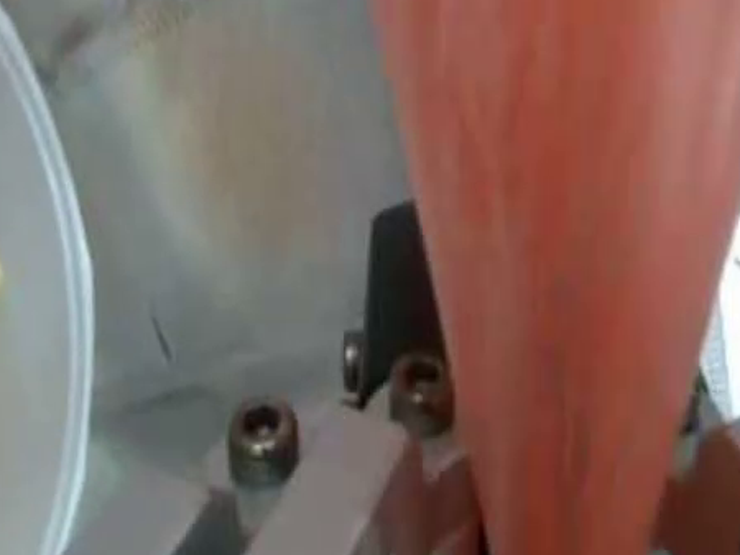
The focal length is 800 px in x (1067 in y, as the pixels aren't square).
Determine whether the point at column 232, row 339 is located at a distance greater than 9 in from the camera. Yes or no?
yes
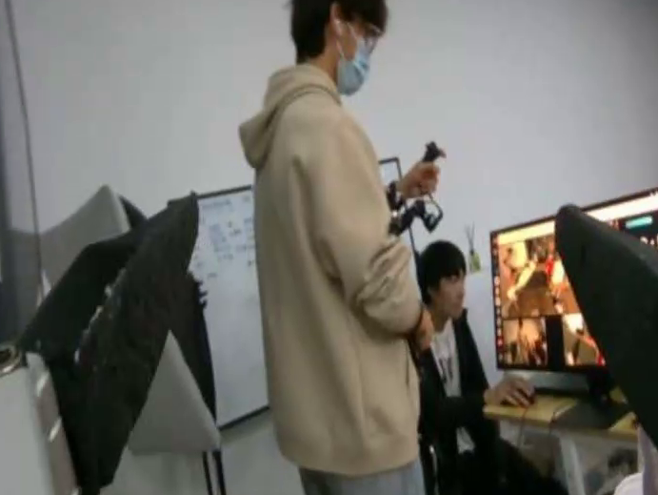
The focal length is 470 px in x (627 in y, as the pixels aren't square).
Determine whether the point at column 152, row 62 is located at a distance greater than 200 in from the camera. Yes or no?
no
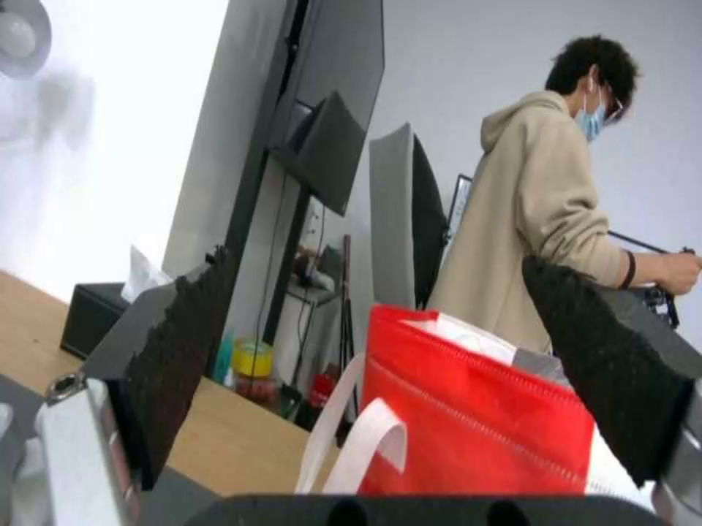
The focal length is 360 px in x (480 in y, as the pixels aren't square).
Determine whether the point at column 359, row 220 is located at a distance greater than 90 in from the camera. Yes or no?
yes
